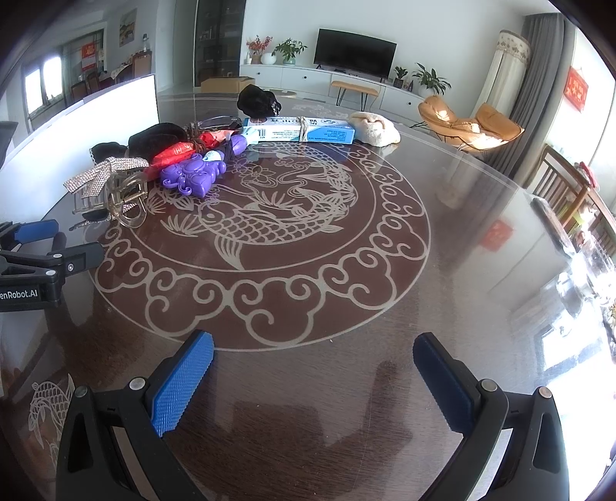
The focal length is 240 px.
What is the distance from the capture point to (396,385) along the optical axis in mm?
110

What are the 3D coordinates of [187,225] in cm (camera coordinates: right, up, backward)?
(-9.4, 3.0, -15.9)

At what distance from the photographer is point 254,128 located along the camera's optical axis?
9.21 inches

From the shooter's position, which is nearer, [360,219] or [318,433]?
[318,433]

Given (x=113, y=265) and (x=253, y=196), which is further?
(x=253, y=196)

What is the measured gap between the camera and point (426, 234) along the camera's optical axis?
0.190 meters

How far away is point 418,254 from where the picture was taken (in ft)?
0.567

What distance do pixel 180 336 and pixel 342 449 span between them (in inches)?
3.99

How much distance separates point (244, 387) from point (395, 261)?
129mm

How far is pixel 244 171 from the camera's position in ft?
0.696

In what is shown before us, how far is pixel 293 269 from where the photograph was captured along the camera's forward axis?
0.148 metres

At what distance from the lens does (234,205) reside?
178mm

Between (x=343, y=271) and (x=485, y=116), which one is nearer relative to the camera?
(x=343, y=271)

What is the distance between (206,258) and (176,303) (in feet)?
0.122

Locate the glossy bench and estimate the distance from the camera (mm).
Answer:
(354,86), 1895 mm

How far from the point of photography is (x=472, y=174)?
12.72 inches

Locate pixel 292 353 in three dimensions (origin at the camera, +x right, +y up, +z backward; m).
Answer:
(-0.010, -0.045, -0.115)

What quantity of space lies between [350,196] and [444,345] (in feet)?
0.483
